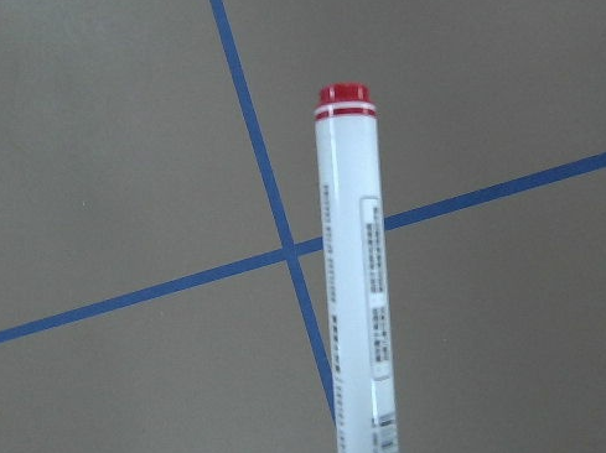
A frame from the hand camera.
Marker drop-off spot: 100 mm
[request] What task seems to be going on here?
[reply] It looks like a marker is being picked up, held or moved over a surface marked with lines, though the exact task isn't clear.
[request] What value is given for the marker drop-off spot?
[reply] 100 mm
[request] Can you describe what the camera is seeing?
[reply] A white marker with a red end and dark printed text is seen close up, running off the bottom of the view. Behind it is a plain brownish-grey surface with two blue lines that cross each other.
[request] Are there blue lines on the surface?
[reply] Yes, there are blue lines on the surface.
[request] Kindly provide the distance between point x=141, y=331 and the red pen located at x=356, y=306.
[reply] 411 mm
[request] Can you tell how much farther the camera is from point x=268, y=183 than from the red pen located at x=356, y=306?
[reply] 337 mm
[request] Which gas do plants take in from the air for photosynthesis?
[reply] Carbon dioxide
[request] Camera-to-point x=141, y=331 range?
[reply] 504 mm
